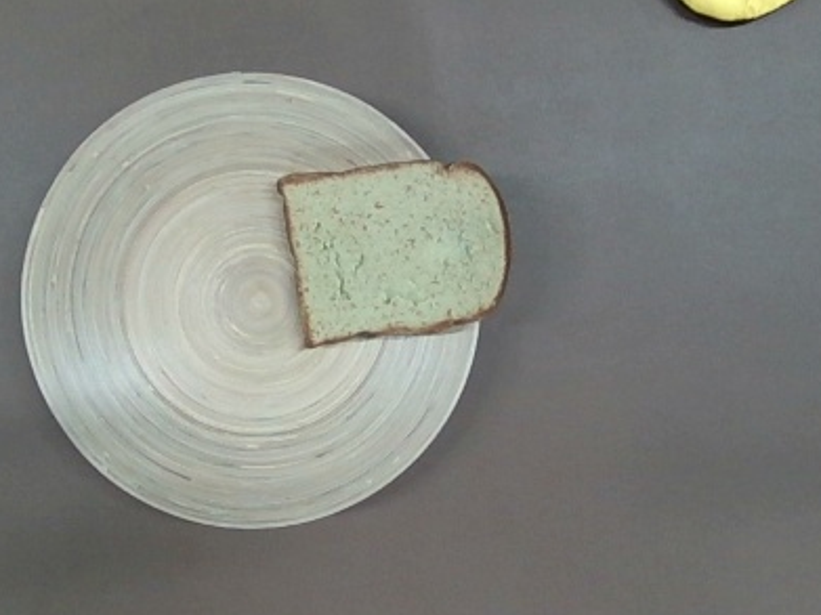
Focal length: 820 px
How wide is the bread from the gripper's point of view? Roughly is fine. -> Close to 140mm.
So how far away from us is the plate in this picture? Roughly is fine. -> About 564mm from the camera.
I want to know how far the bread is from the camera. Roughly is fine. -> That's 519mm.
